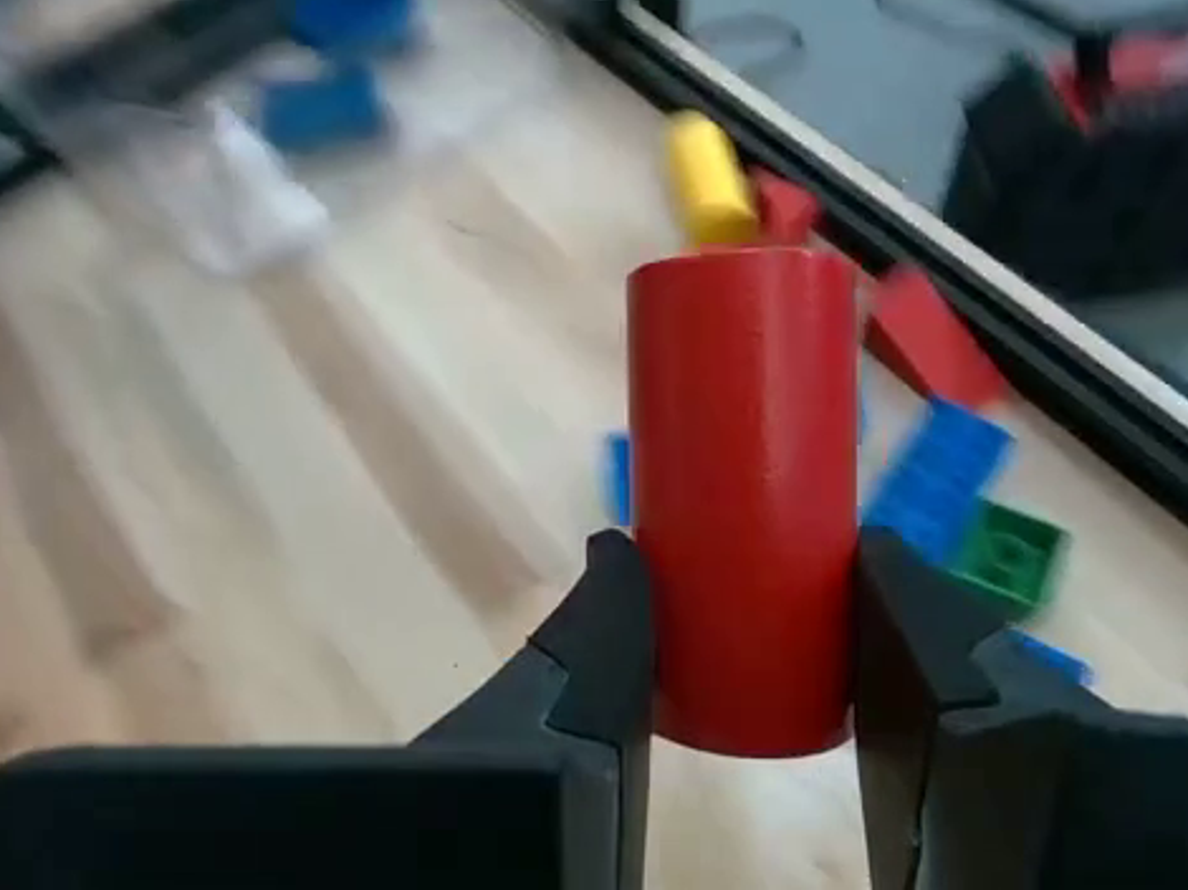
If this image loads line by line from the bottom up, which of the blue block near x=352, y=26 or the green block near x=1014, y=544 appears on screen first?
the green block

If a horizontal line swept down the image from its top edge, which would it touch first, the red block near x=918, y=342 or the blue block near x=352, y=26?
the blue block

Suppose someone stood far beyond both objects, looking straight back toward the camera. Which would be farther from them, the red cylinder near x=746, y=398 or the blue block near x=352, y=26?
the red cylinder

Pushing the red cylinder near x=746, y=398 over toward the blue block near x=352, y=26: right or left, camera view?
left

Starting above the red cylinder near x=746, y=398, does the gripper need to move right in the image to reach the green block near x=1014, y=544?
yes

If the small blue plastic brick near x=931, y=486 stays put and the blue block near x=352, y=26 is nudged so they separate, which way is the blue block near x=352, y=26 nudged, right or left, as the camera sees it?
left

